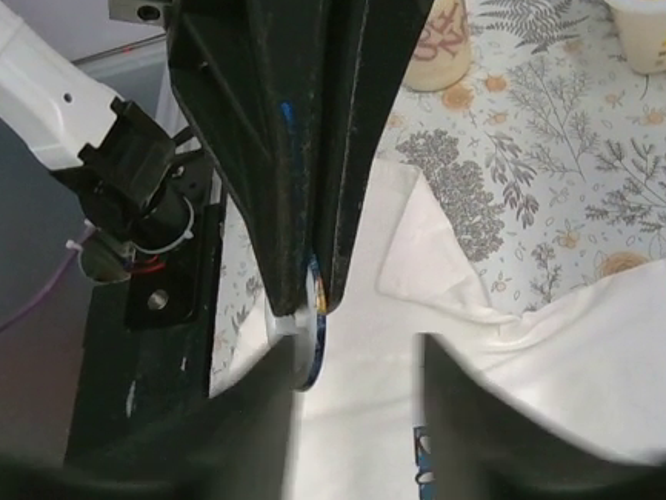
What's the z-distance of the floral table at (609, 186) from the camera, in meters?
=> 0.483
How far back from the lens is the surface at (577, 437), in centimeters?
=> 39.0
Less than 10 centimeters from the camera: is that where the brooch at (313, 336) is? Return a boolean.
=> false
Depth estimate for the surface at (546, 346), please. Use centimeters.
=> 42.5
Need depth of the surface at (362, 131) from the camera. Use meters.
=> 0.140
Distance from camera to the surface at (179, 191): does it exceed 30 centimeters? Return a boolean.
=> true
